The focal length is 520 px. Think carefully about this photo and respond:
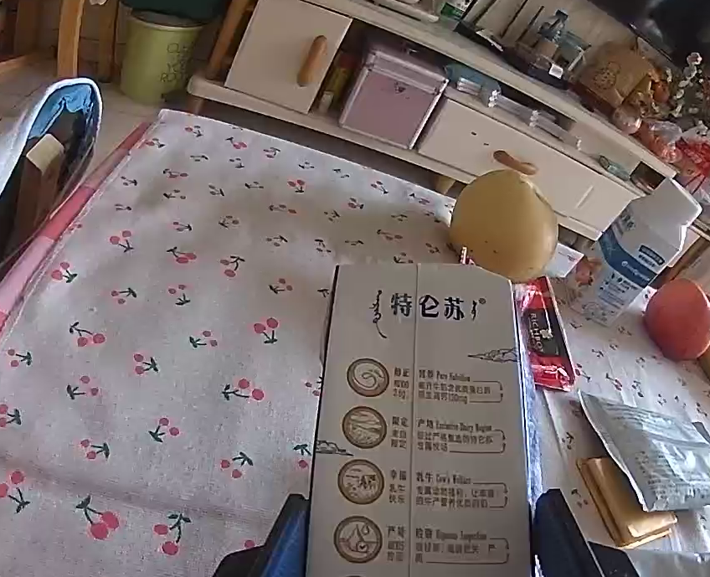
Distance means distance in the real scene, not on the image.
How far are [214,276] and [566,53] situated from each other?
1.56m

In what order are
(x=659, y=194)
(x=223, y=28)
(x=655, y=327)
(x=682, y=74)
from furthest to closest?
(x=682, y=74), (x=223, y=28), (x=655, y=327), (x=659, y=194)

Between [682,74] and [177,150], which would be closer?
[177,150]

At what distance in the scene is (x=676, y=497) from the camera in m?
0.24

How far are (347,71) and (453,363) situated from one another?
1.30 meters

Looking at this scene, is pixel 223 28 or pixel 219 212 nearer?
pixel 219 212

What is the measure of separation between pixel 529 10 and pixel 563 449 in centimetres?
156.0

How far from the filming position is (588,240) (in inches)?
64.05

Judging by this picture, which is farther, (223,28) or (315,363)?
(223,28)

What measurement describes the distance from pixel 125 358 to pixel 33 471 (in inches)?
2.67

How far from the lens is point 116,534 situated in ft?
0.51

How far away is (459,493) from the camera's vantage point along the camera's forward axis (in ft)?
0.37

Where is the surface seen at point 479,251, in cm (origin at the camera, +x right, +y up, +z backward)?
(8.7, 2.7, -35.5)

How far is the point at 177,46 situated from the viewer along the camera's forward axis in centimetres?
122.4

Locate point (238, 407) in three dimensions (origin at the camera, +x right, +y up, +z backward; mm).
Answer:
(-52, -50, -216)

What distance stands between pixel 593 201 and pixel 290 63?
3.271ft

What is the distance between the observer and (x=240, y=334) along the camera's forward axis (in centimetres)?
24.7

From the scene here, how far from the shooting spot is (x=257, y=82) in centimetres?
126.3

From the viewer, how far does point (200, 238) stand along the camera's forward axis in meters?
0.29

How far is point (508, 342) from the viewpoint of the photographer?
0.14 m

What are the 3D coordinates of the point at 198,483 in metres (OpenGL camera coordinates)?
(-0.063, -0.072, -0.182)

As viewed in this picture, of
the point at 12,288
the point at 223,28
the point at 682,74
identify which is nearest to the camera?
the point at 12,288
